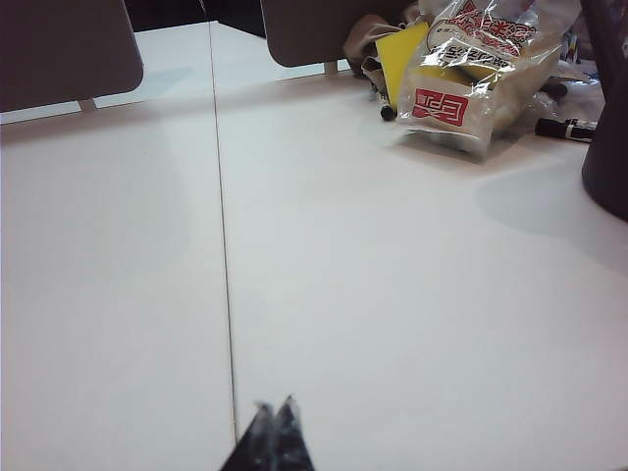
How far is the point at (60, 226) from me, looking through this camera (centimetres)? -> Around 42.6 centimetres
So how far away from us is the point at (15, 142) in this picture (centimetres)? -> Around 63.4 centimetres
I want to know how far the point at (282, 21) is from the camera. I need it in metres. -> Around 0.705 metres
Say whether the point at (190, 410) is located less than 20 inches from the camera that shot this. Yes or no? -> Yes
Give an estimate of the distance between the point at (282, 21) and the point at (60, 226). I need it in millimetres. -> Around 469 millimetres
